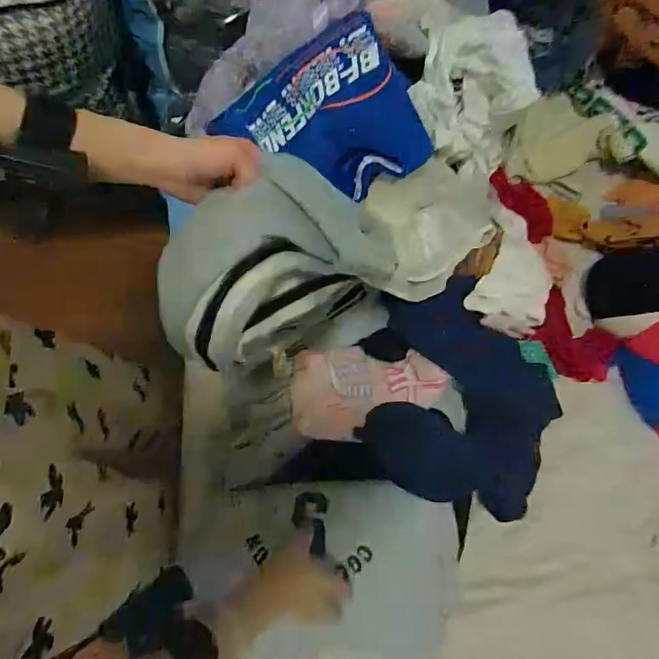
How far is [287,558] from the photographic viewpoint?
663mm

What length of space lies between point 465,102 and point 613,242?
359mm

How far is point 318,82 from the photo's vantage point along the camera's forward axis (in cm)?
63.1

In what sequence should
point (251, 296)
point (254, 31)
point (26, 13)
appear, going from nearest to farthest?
point (251, 296)
point (26, 13)
point (254, 31)

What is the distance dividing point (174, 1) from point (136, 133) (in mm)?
517

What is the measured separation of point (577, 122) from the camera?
2.811 feet

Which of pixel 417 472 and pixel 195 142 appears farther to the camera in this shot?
pixel 417 472

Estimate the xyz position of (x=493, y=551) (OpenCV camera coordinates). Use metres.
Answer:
(0.243, 0.321, 0.764)

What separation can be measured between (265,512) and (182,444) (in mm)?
160

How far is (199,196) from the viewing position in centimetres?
43.7

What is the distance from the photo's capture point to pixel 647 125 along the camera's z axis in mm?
809

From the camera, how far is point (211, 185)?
0.428 m

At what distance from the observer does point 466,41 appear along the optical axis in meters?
0.664

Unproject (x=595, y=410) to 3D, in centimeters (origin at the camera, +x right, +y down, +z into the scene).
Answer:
(43.3, 12.3, 80.0)

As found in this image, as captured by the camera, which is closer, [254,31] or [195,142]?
[195,142]

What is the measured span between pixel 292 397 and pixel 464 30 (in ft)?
2.051

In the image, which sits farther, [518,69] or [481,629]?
[481,629]

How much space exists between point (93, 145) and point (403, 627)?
2.470 ft

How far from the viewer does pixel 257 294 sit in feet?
1.269

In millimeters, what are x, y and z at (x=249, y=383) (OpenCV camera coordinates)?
(-125, 78, 753)

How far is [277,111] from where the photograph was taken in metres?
0.658

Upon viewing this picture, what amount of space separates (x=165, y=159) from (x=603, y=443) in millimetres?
773

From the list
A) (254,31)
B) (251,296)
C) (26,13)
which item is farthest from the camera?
(254,31)
